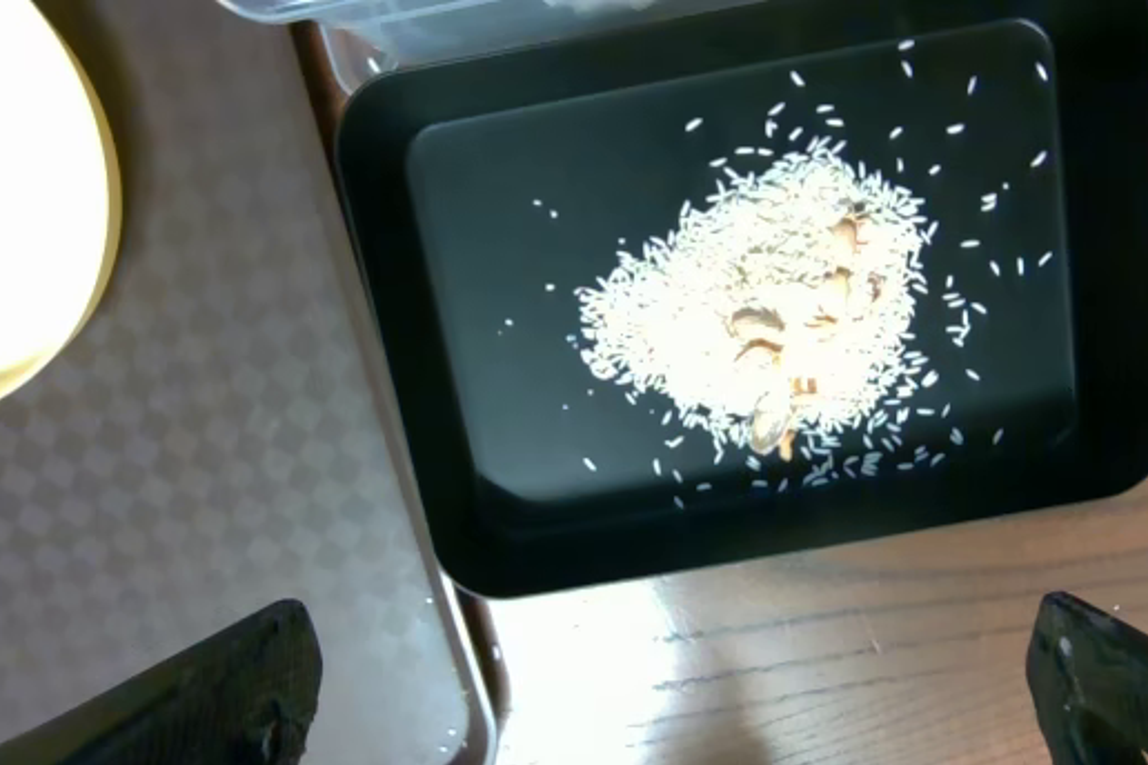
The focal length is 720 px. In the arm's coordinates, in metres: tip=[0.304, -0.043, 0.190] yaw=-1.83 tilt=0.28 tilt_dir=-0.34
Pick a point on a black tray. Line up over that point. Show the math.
Black tray: pixel (479, 136)
Going straight down, the gripper lands at: (649, 408)
Error right in the picture: about -0.065 m
Error up in the picture: about 0.105 m
Picture right, in the arm's axes = (cos(yaw), sin(yaw)) = (cos(-1.83), sin(-1.83)) = (-0.256, -0.967)
Picture up, in the arm's axes = (-sin(yaw), cos(yaw)) = (0.967, -0.256)
Move = error right * picture right + error up * picture up = -0.065 * (-0.256, -0.967) + 0.105 * (0.967, -0.256) = (0.118, 0.036) m
New position = tip + move = (0.304, -0.043) + (0.118, 0.036) = (0.422, -0.007) m
Length of the move = sqrt(0.118^2 + 0.036^2) = 0.123 m
Lined up already (within 0.02 m)? 0.123 >= 0.02, so no
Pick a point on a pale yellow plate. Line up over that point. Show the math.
Pale yellow plate: pixel (34, 154)
Going straight down, the gripper lands at: (649, 408)
Error right in the picture: about -0.234 m
Error up in the picture: about 0.097 m
Picture right, in the arm's axes = (cos(yaw), sin(yaw)) = (cos(-1.83), sin(-1.83)) = (-0.256, -0.967)
Picture up, in the arm's axes = (-sin(yaw), cos(yaw)) = (0.967, -0.256)
Move = error right * picture right + error up * picture up = -0.234 * (-0.256, -0.967) + 0.097 * (0.967, -0.256) = (0.154, 0.201) m
New position = tip + move = (0.304, -0.043) + (0.154, 0.201) = (0.458, 0.158) m
Length of the move = sqrt(0.154^2 + 0.201^2) = 0.253 m
Lined up already (within 0.02 m)? 0.253 >= 0.02, so no
